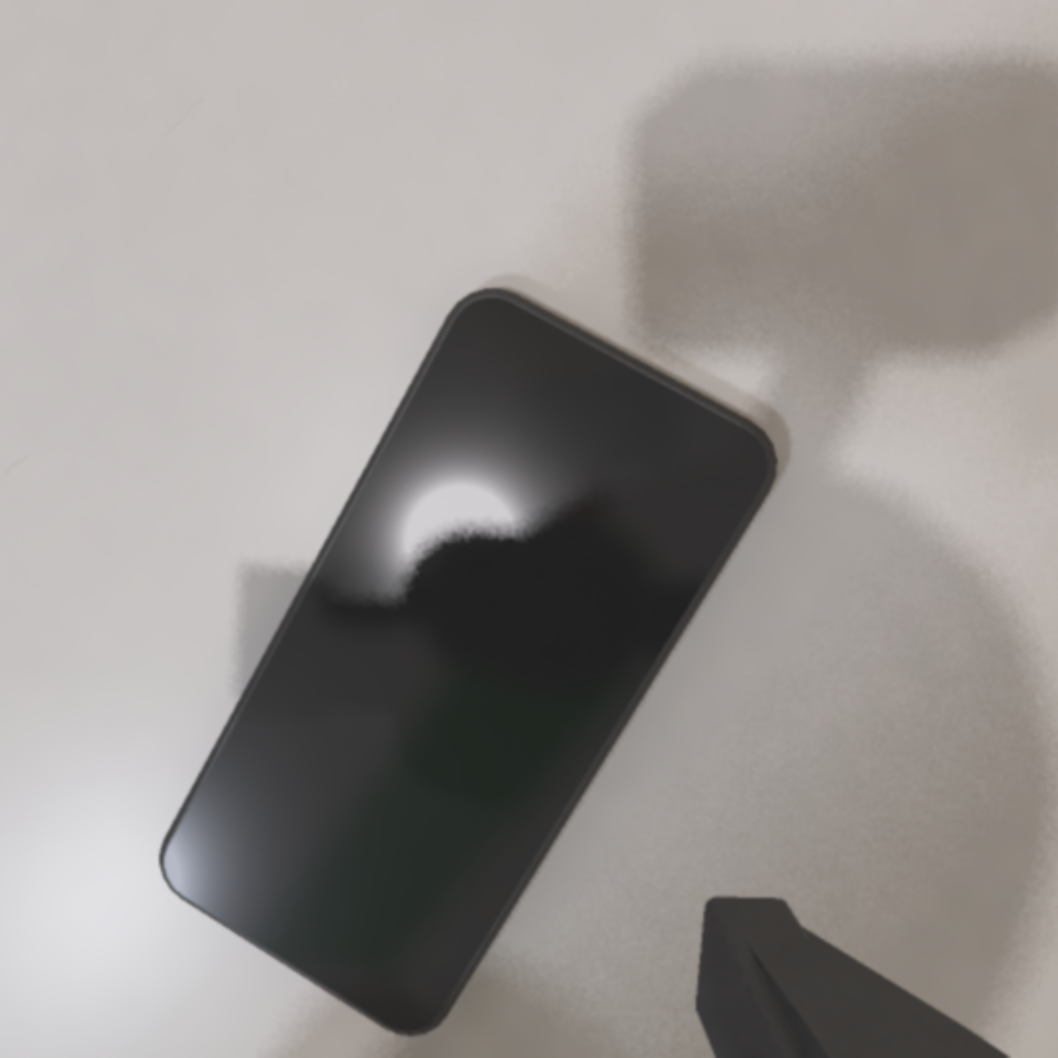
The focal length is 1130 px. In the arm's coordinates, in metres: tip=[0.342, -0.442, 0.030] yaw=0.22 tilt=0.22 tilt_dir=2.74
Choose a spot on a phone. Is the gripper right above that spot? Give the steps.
Phone: pixel (463, 657)
Where the gripper would land: (431, 699)
Error right in the image: about 0.006 m
Error up in the image: about 0.010 m
Image right, in the arm's axes = (cos(yaw), sin(yaw)) = (cos(0.22), sin(0.22)) = (0.976, 0.218)
Image up, in the arm's axes = (-sin(yaw), cos(yaw)) = (-0.218, 0.976)
Move = error right * image right + error up * image up = 0.006 * (0.976, 0.218) + 0.010 * (-0.218, 0.976) = (0.004, 0.011) m
New position = tip + move = (0.342, -0.442) + (0.004, 0.011) = (0.346, -0.431) m
Distance to move = sqrt(0.004^2 + 0.011^2) = 0.012 m
Lined up (within 0.02 m)? 0.012 < 0.02, so yes
